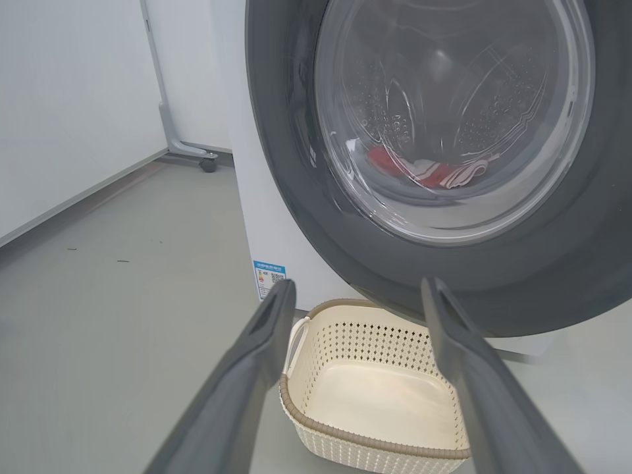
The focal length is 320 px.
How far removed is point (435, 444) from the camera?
462mm

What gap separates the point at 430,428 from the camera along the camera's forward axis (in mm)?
483

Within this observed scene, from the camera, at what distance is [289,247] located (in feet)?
1.93

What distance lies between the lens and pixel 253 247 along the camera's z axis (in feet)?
2.01

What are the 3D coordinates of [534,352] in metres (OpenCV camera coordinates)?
(0.413, 0.219, 0.554)

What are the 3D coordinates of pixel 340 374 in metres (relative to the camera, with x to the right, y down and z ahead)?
(0.043, 0.248, 0.568)

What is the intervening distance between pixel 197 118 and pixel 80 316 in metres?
0.79

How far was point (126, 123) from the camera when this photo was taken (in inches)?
42.64

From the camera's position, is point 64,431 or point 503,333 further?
point 64,431

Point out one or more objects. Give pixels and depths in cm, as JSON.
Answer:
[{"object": "metal stand leg", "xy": [163, 112], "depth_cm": 121.5}, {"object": "castor", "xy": [208, 163], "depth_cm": 127.7}, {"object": "plain white panel wall", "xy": [31, 118], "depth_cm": 81.6}]

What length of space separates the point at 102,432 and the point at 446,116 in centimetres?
69.4

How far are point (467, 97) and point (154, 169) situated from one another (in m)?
1.18

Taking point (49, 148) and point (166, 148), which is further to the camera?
point (166, 148)

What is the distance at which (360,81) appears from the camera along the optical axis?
0.45 m

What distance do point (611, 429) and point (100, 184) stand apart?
1360 mm

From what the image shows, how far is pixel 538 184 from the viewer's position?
0.38 meters

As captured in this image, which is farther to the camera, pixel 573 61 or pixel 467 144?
pixel 467 144

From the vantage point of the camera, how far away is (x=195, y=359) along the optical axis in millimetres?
610
